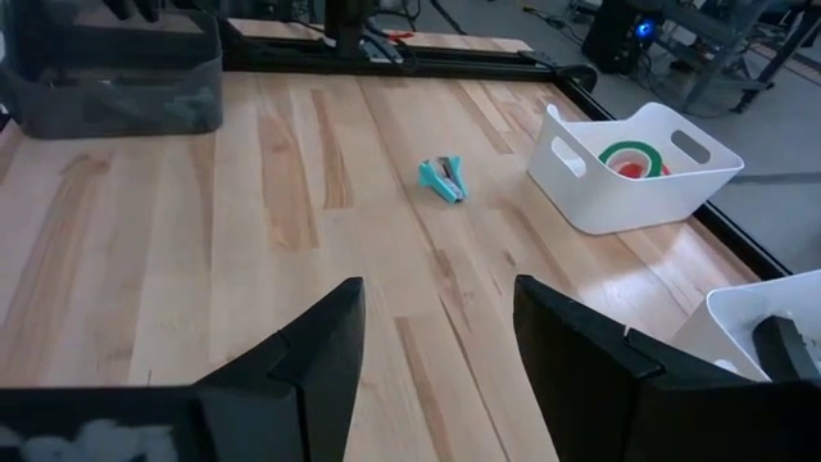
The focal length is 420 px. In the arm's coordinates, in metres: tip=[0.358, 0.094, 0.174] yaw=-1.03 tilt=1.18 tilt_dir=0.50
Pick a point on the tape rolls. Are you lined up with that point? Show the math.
Tape rolls: at (631, 159)
Spot straight below the gripper: below the picture
Error right in the picture: about 0.240 m
Error up in the picture: about 0.308 m
Picture right, in the arm's axes = (cos(yaw), sin(yaw)) = (cos(-1.03), sin(-1.03)) = (0.515, -0.857)
Picture up, in the arm's axes = (-sin(yaw), cos(yaw)) = (0.857, 0.515)
Move = error right * picture right + error up * picture up = 0.240 * (0.515, -0.857) + 0.308 * (0.857, 0.515) = (0.388, -0.047) m
Goal = tip + move = (0.358, 0.094) + (0.388, -0.047) = (0.746, 0.047) m
Length of the move = sqrt(0.388^2 + (-0.047)^2) = 0.391 m
Lined up (within 0.02 m)? 0.391 >= 0.02, so no
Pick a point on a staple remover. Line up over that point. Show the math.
Staple remover: at (441, 180)
Spot straight below the gripper: below the picture
Error right in the picture: about 0.041 m
Error up in the picture: about 0.289 m
Picture right, in the arm's axes = (cos(yaw), sin(yaw)) = (cos(-1.03), sin(-1.03)) = (0.515, -0.857)
Picture up, in the arm's axes = (-sin(yaw), cos(yaw)) = (0.857, 0.515)
Move = error right * picture right + error up * picture up = 0.041 * (0.515, -0.857) + 0.289 * (0.857, 0.515) = (0.269, 0.114) m
Goal = tip + move = (0.358, 0.094) + (0.269, 0.114) = (0.627, 0.208) m
Length of the move = sqrt(0.269^2 + 0.114^2) = 0.292 m
Lined up before the move (within 0.02 m)? 0.292 >= 0.02, so no
